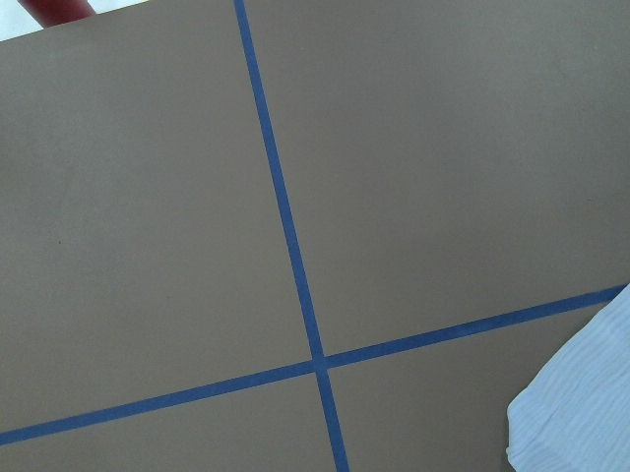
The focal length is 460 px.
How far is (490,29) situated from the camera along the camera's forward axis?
43.9 centimetres

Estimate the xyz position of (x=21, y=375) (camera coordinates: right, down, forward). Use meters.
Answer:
(-0.254, 0.118, 0.393)

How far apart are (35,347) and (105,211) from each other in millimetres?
133

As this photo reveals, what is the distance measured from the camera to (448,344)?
0.372 m

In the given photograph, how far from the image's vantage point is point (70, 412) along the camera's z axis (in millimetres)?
383

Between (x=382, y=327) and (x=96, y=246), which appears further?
(x=96, y=246)

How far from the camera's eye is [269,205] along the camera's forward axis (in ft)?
1.356

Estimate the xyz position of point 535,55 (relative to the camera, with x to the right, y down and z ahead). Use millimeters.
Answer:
(207, -172, 429)

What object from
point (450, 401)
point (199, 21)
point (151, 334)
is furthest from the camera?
point (199, 21)

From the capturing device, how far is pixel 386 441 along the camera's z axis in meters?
0.358

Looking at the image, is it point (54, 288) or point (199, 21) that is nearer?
point (54, 288)

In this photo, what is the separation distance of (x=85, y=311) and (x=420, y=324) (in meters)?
0.291

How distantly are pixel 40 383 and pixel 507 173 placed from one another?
1.453ft

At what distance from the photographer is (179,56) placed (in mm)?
460

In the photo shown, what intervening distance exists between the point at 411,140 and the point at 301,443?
27.7cm

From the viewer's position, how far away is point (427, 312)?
1.244ft

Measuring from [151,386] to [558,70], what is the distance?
46.0 centimetres

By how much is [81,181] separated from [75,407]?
0.670ft

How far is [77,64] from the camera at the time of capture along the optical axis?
46.7 cm

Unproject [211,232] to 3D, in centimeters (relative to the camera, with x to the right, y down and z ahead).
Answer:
(-9.4, -0.5, 41.1)

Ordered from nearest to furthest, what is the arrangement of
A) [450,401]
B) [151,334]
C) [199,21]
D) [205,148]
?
[450,401], [151,334], [205,148], [199,21]

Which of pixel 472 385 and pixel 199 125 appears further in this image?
pixel 199 125

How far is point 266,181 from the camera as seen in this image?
419mm
